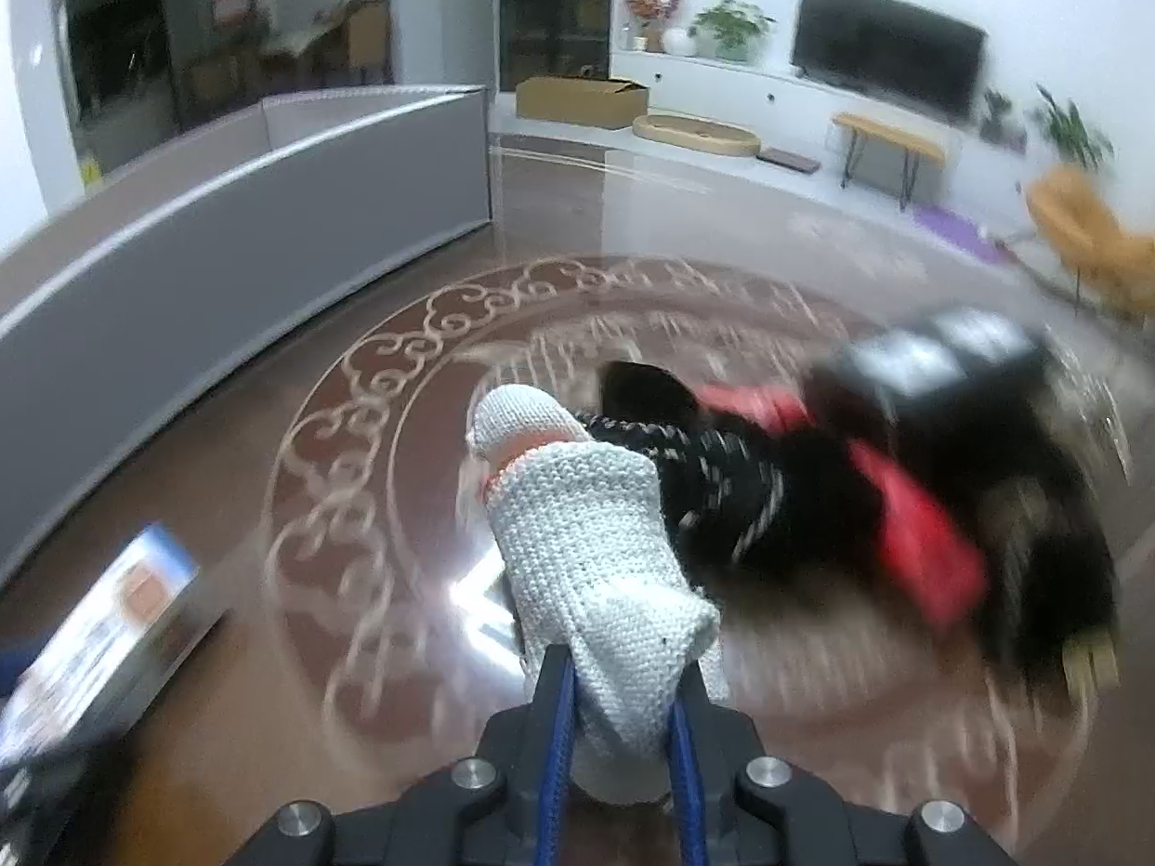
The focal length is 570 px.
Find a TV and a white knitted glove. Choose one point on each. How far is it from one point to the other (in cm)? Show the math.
TV: at (845, 53), depth ≈ 178.5 cm
White knitted glove: at (576, 505), depth ≈ 12.8 cm
Gap in the image plane ≈ 241.1 cm
Depth gap = 178.5 − 12.8 = 165.7 cm
Straight-line distance = √(gap in the image plane² + depth gap²) = √(241.1² + 165.7²) = 292.6 cm
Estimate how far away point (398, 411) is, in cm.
23.5
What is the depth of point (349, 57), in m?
2.415
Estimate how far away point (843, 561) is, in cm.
19.0
